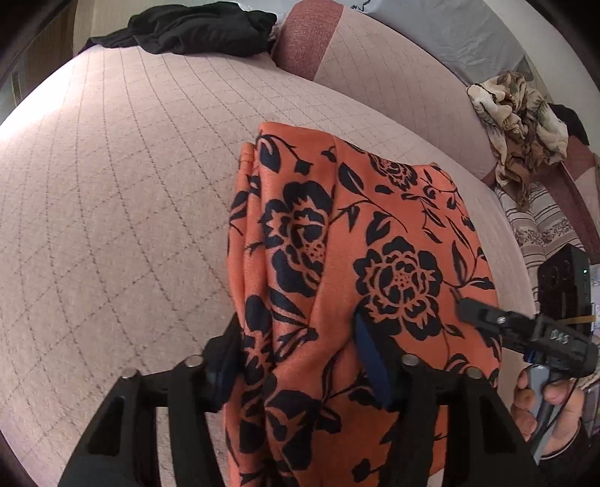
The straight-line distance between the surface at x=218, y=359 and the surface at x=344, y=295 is 0.07m.
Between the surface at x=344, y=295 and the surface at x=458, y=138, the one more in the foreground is the surface at x=344, y=295.
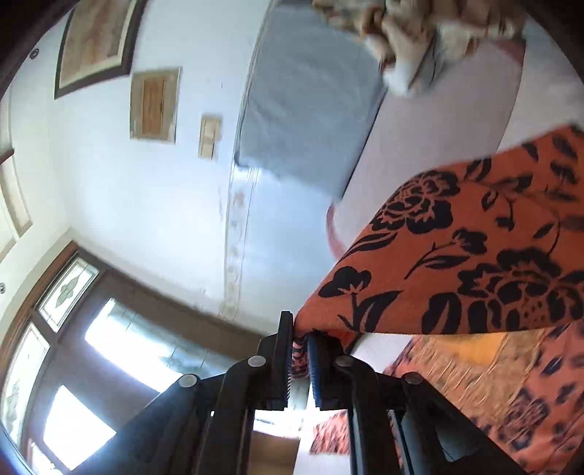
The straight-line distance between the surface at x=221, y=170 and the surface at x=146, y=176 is 0.39m.
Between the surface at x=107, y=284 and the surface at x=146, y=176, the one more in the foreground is the surface at x=146, y=176.
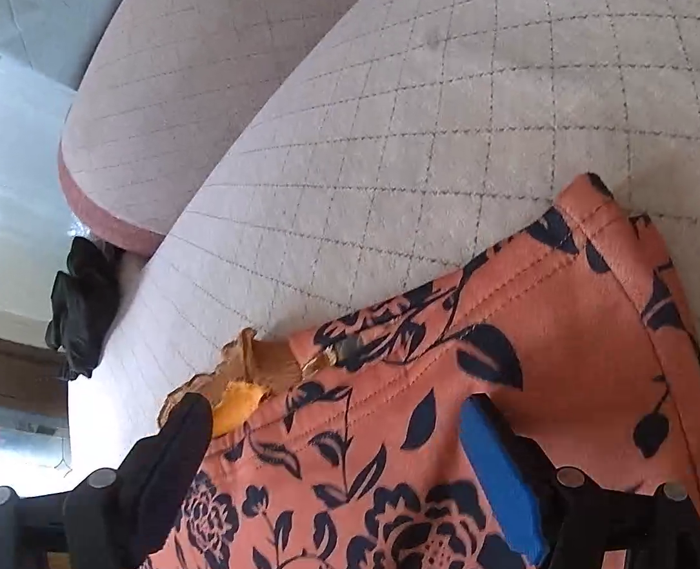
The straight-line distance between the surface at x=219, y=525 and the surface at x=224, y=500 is 0.02m.
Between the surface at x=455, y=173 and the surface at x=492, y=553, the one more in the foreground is the surface at x=492, y=553.
